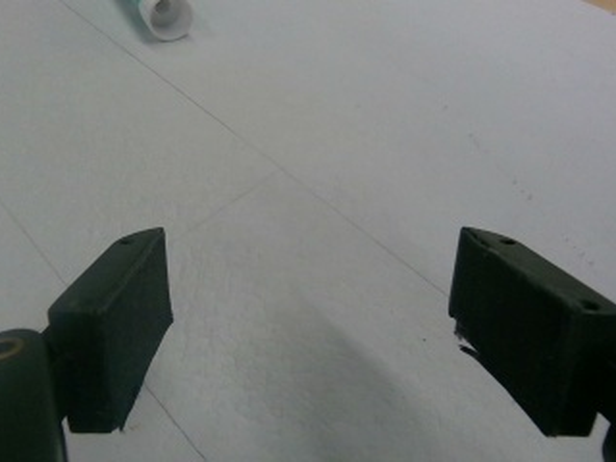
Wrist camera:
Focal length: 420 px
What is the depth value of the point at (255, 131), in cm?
around 18.9 centimetres
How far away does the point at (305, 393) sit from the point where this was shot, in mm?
around 125 millimetres
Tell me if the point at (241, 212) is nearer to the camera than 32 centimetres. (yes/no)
yes
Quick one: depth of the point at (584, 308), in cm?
around 7.1 centimetres
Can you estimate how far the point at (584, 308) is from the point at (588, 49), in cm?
around 28.3 centimetres
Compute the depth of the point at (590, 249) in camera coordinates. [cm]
around 17.8 centimetres
